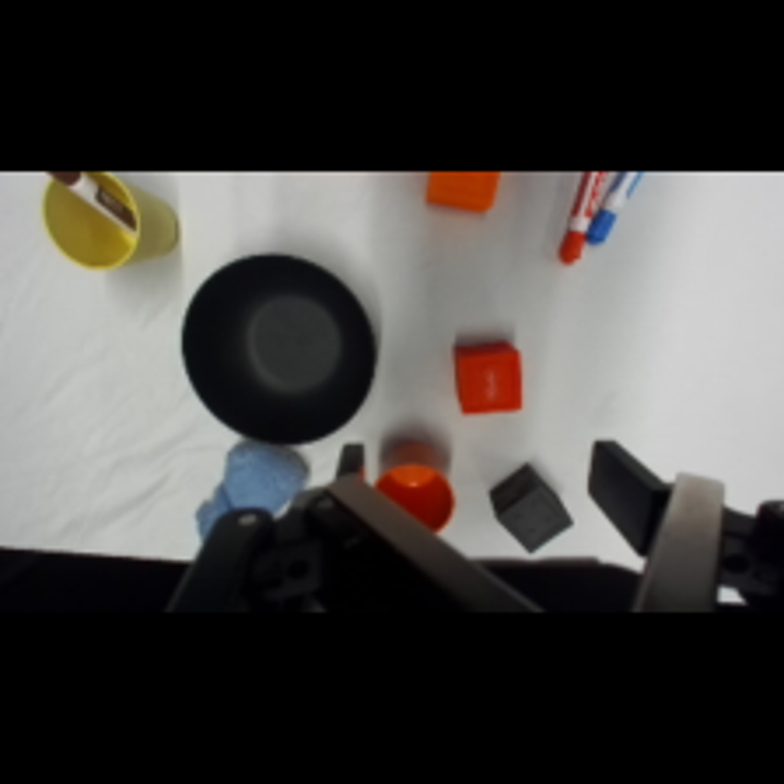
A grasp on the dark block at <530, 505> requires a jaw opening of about 6 centimetres.
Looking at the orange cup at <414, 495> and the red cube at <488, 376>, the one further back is the orange cup.
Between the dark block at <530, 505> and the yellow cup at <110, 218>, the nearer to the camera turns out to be the yellow cup.
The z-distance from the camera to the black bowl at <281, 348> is 44 centimetres.
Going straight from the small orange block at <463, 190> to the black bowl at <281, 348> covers 23 centimetres.
